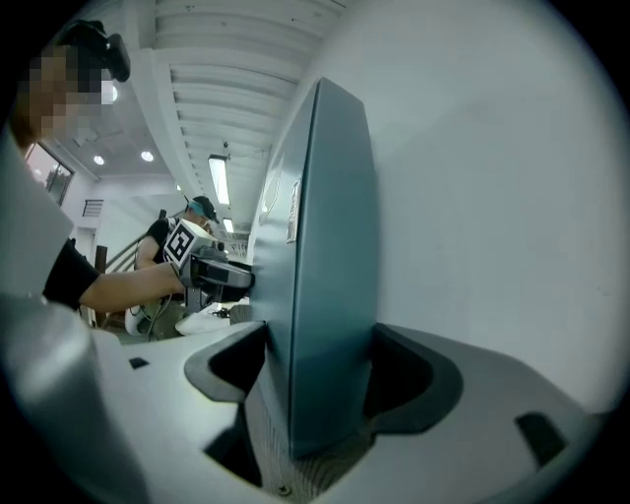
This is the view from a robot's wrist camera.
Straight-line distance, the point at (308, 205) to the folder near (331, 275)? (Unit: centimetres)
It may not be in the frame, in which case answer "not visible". 4.3 cm
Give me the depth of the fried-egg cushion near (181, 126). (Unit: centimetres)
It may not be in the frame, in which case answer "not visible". not visible
